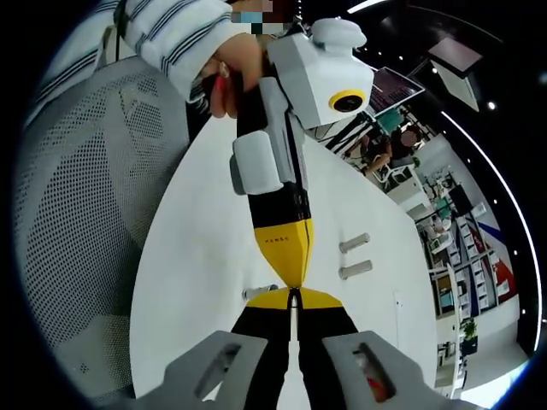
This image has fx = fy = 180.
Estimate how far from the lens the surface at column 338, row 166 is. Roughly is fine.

56 centimeters

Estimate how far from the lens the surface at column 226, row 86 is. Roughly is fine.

11 centimeters

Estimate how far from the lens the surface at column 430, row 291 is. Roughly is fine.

65 centimeters

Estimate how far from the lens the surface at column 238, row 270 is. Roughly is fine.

22 centimeters

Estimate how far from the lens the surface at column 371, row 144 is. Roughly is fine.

203 centimeters

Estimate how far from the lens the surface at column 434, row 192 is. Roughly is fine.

322 centimeters

